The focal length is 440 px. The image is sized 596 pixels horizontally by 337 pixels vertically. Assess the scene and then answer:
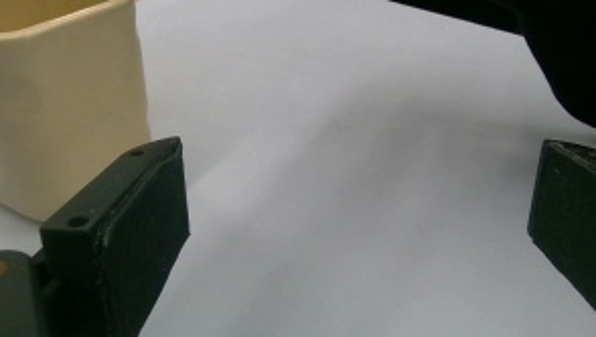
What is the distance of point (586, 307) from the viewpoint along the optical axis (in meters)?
0.236

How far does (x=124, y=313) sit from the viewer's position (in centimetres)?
7.1

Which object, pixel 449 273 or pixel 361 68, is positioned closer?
pixel 449 273

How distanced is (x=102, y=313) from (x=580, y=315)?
25.2 centimetres

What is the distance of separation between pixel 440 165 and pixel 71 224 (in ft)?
0.951

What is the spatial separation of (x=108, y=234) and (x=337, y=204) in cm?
22.2

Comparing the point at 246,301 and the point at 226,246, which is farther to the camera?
the point at 226,246

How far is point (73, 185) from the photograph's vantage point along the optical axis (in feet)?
0.761

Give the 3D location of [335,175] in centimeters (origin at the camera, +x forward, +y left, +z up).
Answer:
(30.2, -2.6, -0.5)

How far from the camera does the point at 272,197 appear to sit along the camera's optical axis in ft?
0.919

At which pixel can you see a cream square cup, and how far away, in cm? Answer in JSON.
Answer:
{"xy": [25, 76], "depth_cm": 18.6}

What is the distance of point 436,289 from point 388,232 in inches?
1.75

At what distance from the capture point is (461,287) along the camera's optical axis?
0.240 meters

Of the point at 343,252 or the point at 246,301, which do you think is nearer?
the point at 246,301

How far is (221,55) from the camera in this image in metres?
0.417

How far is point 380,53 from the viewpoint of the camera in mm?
449

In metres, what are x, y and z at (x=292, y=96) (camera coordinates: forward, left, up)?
(0.375, 0.004, 0.061)

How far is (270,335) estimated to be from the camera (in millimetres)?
210
